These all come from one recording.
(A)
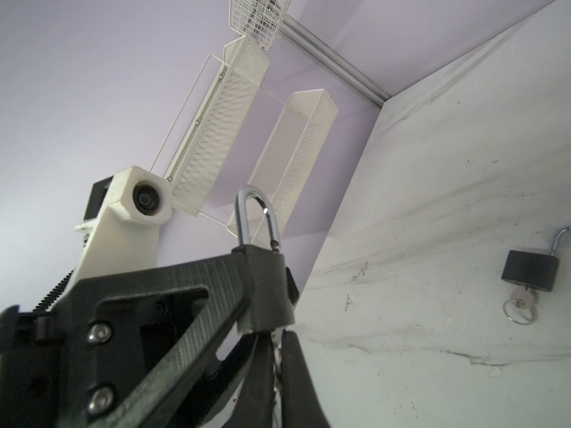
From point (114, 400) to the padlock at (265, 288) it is 2.5 inches.
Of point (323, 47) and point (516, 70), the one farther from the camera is point (323, 47).
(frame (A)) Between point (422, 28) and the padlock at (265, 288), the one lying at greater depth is point (422, 28).
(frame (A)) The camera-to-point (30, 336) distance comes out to 3.7 inches.
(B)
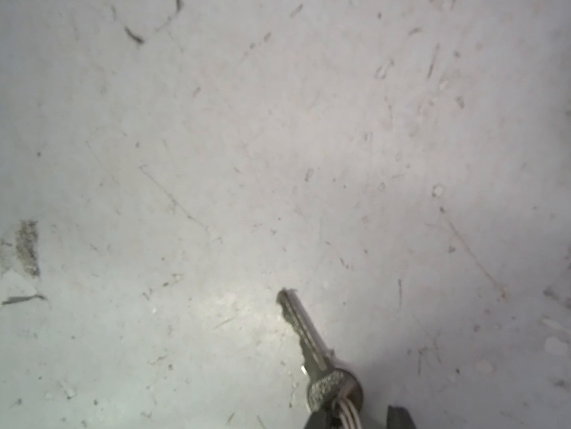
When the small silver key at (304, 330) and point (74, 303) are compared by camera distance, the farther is point (74, 303).
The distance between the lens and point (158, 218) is 4.4 inches.
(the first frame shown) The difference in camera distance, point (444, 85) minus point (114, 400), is 14.6 inches.
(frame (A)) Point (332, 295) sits 18.9 inches from the camera.
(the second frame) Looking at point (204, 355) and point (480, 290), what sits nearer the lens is point (480, 290).
